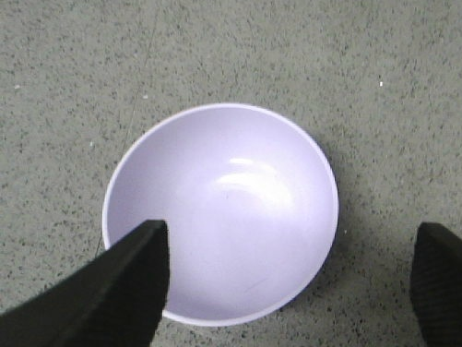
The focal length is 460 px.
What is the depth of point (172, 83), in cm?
37.8
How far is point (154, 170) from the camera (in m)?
0.29
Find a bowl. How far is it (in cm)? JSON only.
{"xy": [241, 183], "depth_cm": 31.8}
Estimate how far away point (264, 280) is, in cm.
28.5
